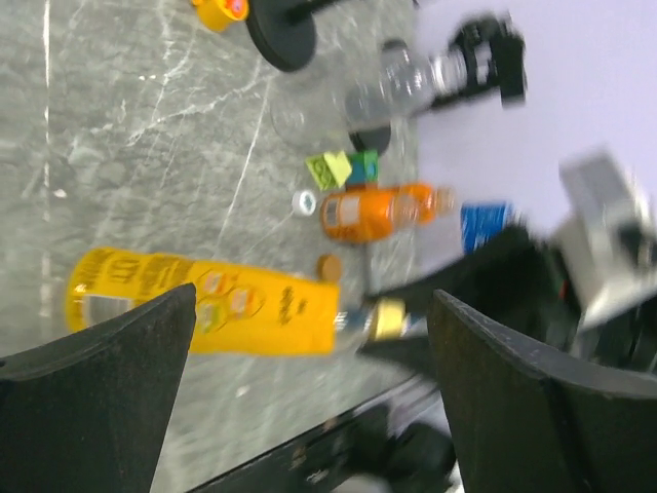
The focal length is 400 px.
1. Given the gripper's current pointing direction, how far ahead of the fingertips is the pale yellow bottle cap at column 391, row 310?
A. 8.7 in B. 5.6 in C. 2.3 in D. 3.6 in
C
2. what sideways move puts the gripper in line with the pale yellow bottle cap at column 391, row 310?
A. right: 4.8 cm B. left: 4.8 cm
A
